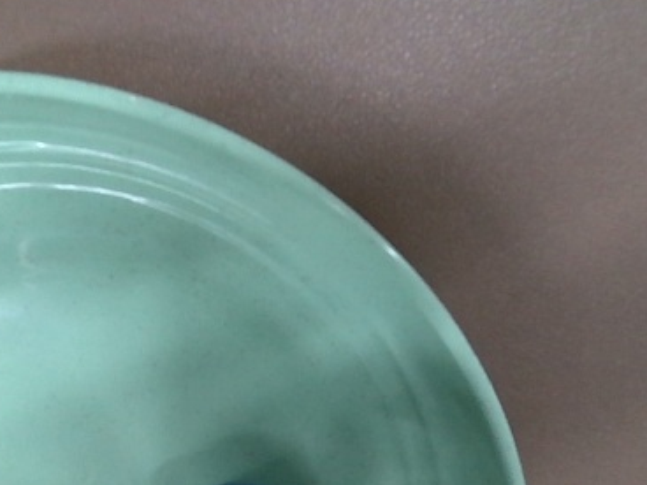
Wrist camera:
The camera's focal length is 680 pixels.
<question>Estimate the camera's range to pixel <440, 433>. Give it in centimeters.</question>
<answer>13.3cm</answer>
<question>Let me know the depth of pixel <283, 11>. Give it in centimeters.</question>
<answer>13.4cm</answer>
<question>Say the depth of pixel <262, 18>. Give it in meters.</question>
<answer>0.134m</answer>
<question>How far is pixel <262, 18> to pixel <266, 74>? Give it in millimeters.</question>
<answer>10mm</answer>
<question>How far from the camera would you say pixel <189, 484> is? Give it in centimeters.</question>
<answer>14.7cm</answer>
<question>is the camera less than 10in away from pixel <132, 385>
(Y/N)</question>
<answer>Y</answer>
